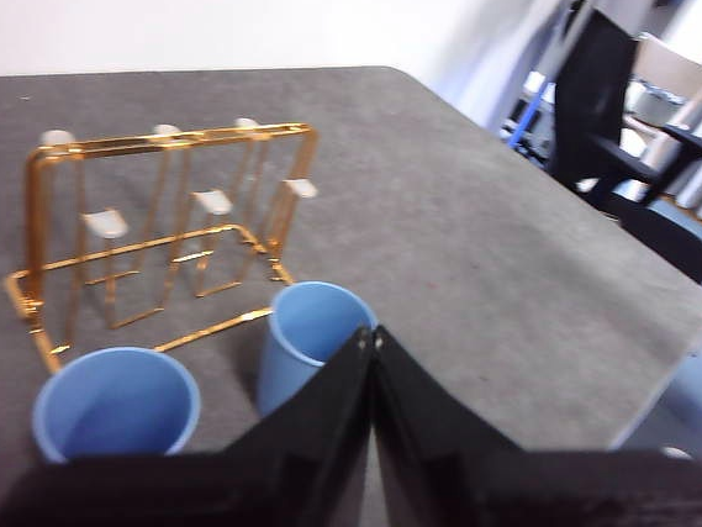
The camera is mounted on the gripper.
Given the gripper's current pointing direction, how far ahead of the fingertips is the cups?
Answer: 7.0 inches
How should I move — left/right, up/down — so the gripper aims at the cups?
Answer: Left 6.3 inches, down 6.0 inches
